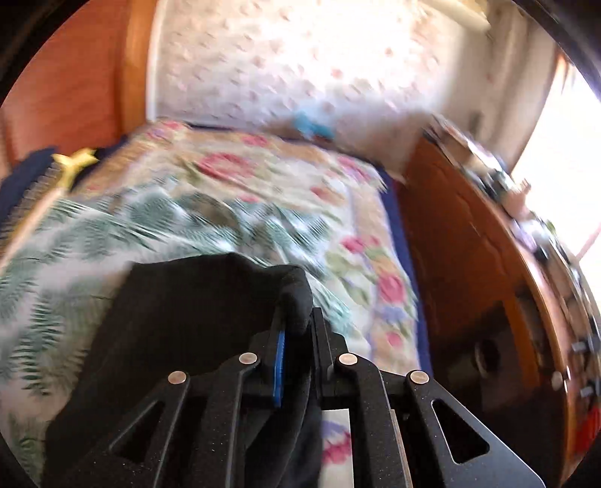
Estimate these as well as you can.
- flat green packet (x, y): can't see any flat green packet
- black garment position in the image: (180,323)
